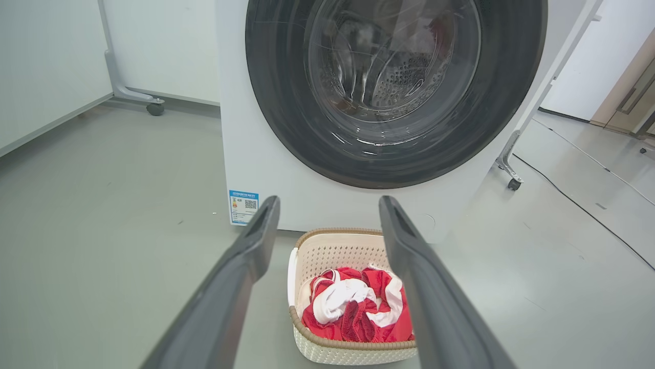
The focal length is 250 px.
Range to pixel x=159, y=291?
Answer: Estimated at 51.6 cm.
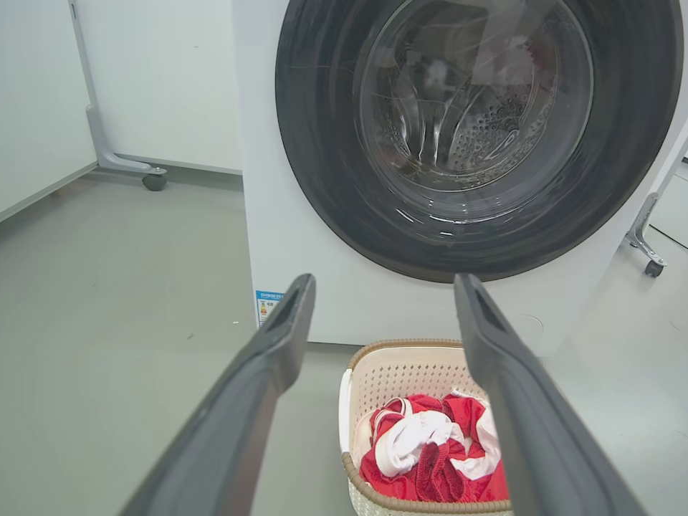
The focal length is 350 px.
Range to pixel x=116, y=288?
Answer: Estimated at 82.2 cm.
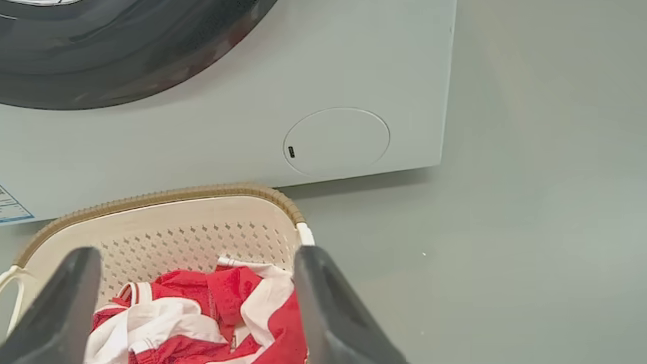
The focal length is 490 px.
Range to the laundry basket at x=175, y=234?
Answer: Estimated at 47.4 cm.
